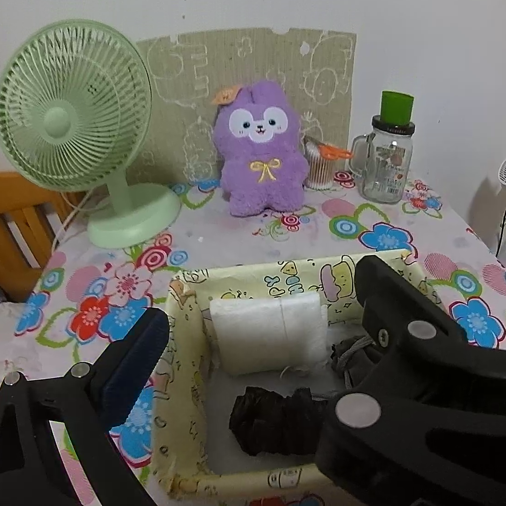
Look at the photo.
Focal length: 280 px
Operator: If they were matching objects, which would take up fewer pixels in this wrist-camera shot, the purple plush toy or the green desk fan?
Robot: the purple plush toy
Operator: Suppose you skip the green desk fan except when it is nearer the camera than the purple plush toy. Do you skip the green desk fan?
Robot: no
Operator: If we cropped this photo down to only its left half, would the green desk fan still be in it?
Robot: yes
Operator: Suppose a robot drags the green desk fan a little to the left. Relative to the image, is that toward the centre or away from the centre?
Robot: away from the centre
